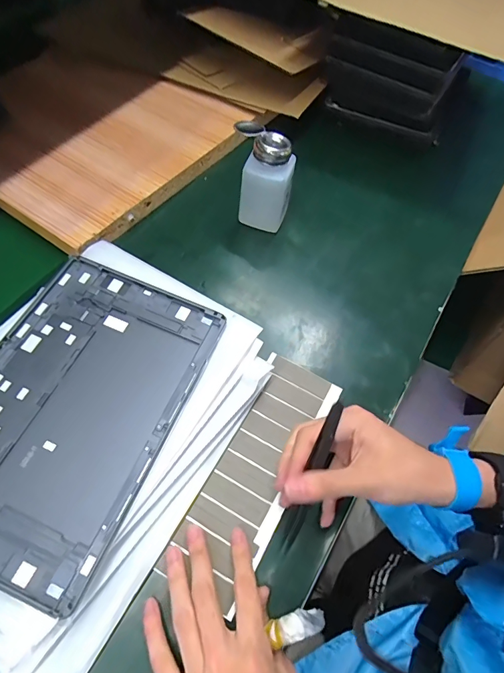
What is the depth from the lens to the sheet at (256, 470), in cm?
36.5
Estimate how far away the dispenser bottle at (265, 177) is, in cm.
47.4
